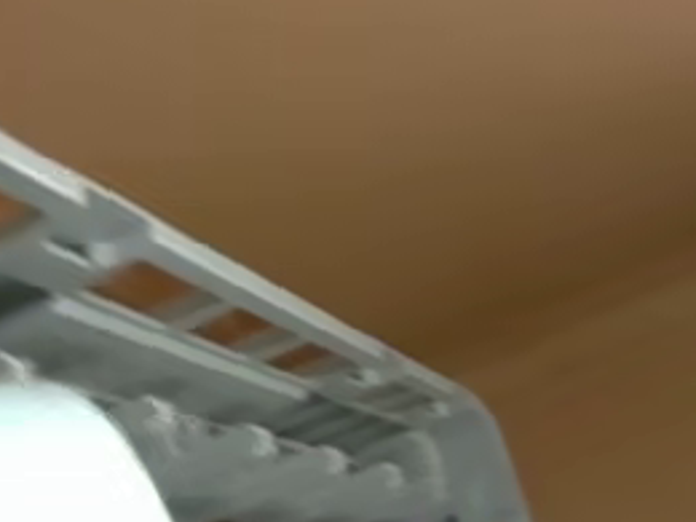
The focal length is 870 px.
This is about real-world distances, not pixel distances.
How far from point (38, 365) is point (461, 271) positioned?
0.996 feet

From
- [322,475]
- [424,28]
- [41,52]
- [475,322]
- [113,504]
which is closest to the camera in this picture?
[113,504]

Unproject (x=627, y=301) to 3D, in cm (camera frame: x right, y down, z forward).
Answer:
(20.8, 3.0, 64.0)

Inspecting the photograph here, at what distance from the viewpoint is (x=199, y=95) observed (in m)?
0.351

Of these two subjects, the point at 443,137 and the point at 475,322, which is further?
the point at 475,322

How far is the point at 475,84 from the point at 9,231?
0.223 meters

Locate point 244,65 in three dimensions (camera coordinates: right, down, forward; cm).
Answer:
(-4.0, -7.6, 34.3)

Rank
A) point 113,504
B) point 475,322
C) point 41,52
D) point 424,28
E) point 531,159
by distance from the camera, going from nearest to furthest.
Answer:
point 113,504 → point 41,52 → point 424,28 → point 531,159 → point 475,322

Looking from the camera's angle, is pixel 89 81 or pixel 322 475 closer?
pixel 89 81

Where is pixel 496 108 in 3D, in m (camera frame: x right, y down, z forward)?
(0.070, -0.071, 0.410)

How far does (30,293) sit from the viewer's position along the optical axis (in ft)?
0.902

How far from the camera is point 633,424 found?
24.75 inches

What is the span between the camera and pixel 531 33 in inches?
14.52

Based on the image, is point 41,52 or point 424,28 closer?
point 41,52

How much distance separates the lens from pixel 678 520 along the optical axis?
597 millimetres

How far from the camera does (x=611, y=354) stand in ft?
2.128

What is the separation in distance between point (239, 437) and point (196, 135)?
5.07 inches

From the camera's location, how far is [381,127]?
402 millimetres

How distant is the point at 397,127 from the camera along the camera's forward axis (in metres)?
0.405

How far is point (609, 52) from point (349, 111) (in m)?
0.121

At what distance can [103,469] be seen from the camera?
163mm

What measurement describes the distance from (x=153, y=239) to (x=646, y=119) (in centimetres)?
29.2

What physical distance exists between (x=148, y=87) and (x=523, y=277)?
1.055ft
